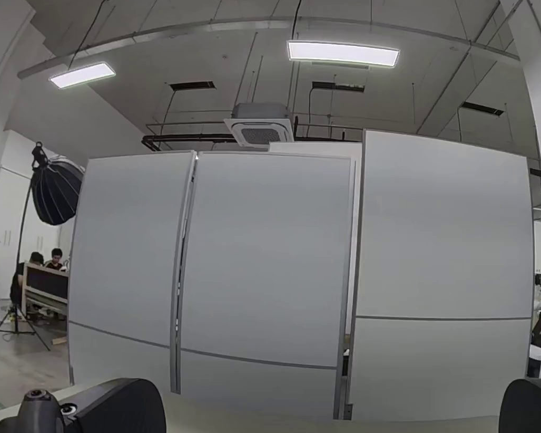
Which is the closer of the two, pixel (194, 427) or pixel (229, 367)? pixel (194, 427)
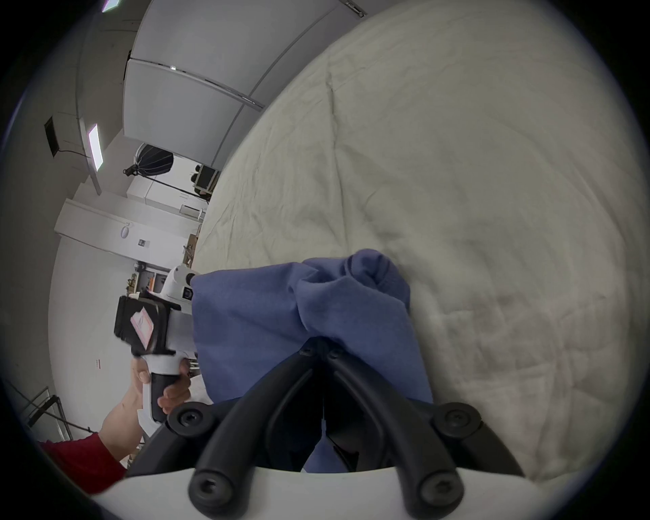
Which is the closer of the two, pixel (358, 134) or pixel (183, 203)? pixel (358, 134)
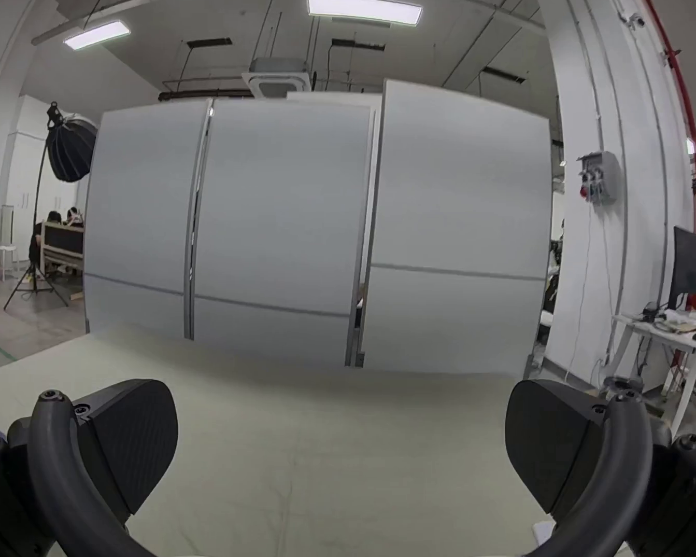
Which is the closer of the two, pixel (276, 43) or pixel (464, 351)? pixel (464, 351)
